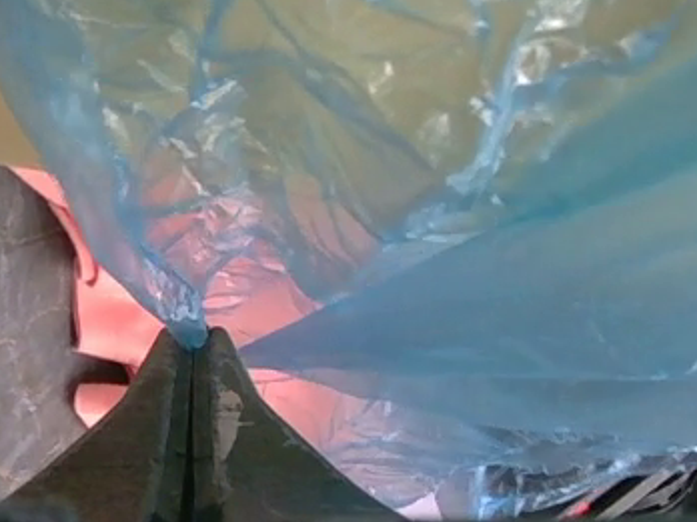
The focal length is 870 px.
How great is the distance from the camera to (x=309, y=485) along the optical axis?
0.08 metres

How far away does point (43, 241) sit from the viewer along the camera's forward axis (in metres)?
0.30

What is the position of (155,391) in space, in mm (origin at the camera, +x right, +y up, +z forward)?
(-25, -17, 109)

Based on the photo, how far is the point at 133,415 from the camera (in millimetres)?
100

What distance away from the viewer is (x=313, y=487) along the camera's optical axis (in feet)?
0.27

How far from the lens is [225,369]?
11.9 centimetres

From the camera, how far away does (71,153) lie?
14.7 centimetres

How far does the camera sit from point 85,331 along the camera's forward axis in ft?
1.05

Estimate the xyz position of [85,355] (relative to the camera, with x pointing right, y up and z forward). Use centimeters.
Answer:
(-10.5, -3.7, 33.3)

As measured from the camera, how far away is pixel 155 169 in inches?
5.99

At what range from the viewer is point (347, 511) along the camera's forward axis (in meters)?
0.08
